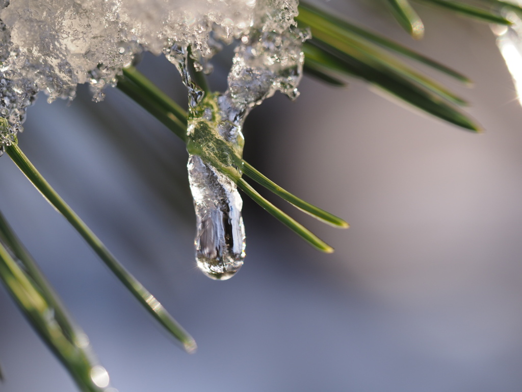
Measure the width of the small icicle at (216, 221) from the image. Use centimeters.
The true width of the small icicle at (216, 221) is 0.6 cm.
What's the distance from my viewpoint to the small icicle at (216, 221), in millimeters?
From the viewpoint of this photo, the small icicle at (216, 221) is 70 mm away.
